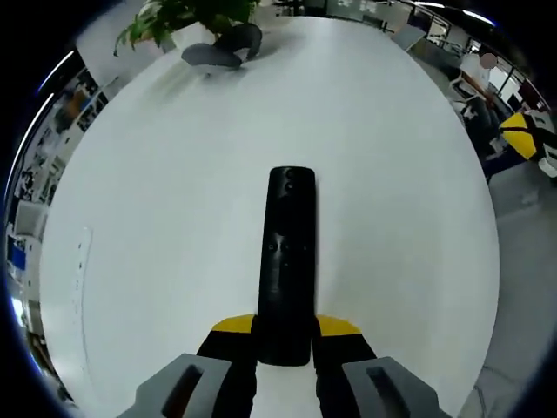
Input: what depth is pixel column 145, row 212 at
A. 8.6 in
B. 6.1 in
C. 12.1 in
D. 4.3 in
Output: B
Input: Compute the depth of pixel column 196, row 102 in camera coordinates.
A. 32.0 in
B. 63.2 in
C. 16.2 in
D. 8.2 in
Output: D
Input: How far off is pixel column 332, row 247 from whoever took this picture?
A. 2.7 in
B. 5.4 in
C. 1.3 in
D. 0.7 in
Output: B
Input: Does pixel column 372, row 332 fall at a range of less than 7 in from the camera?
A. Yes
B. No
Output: A
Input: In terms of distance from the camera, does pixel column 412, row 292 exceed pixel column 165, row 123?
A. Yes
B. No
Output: B
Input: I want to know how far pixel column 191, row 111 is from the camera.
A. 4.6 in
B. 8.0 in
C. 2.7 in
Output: B
